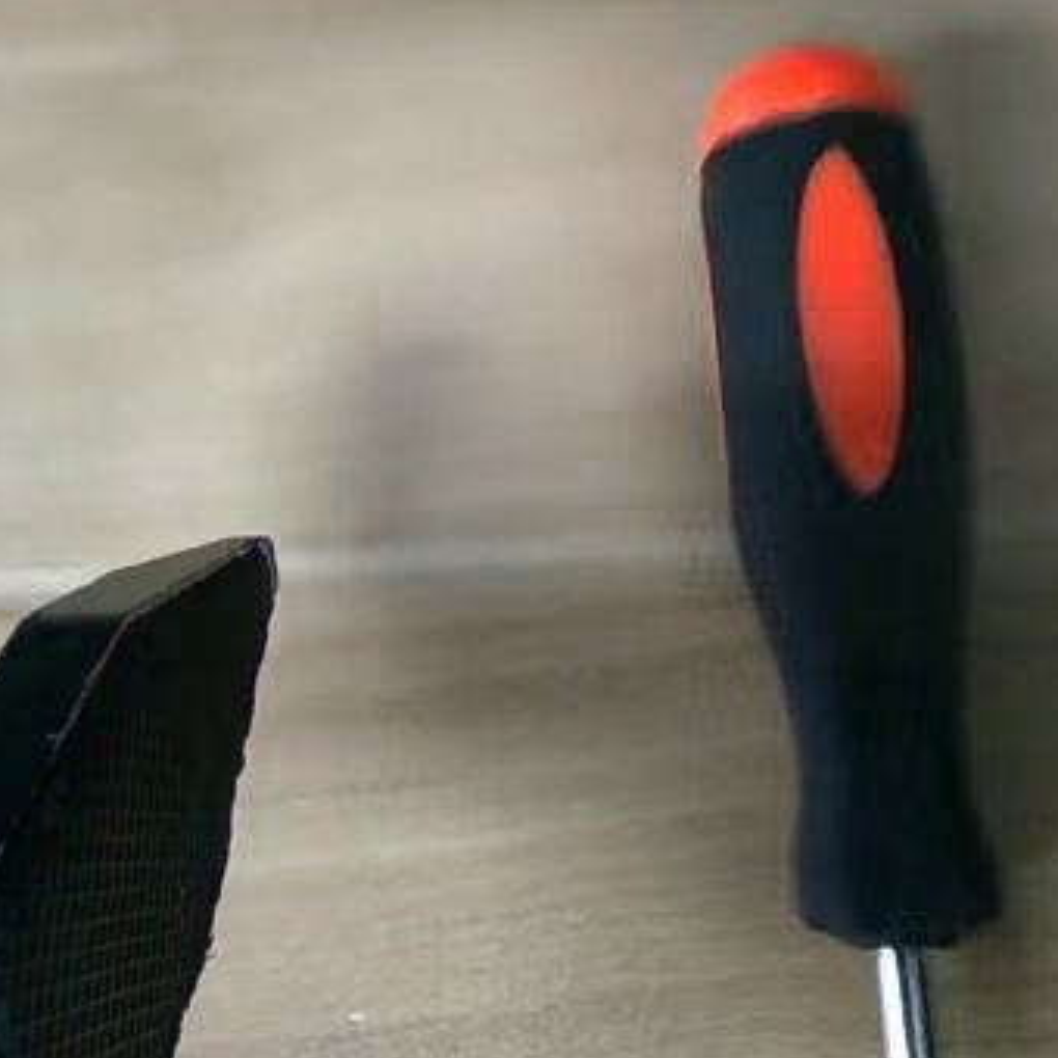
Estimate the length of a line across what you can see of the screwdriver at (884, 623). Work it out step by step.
Physical size ≈ 2.0 cm
Opposite edges: (769, 635), (964, 616)
Apparent size = √((964 − 769)² + (635 − 616)²) = 196 px
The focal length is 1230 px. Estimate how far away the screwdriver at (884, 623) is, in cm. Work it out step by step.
Distance = focal length × physical size ÷ apparent size = 1230 × 2.0 ÷ 196 = 12.6 cm
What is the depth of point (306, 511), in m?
0.14
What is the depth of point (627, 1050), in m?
0.12
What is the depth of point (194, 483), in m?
0.14
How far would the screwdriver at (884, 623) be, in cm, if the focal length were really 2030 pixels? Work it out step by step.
Distance = focal length × physical size ÷ apparent size = 2030 × 2.0 ÷ 196 = 20.7 cm
